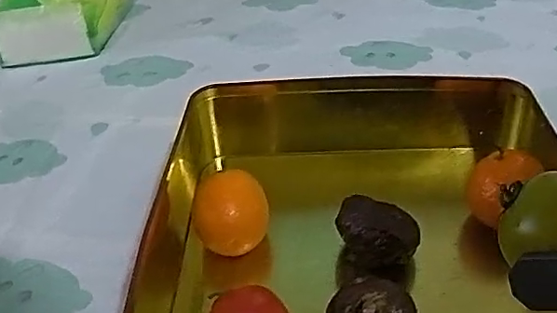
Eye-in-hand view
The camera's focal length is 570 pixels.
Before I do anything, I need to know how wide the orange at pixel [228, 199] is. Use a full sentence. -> The estimated width of the orange at pixel [228, 199] is 3.4 centimetres.
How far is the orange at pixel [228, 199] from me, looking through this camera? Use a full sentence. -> The camera is separated from the orange at pixel [228, 199] by 24.8 centimetres.
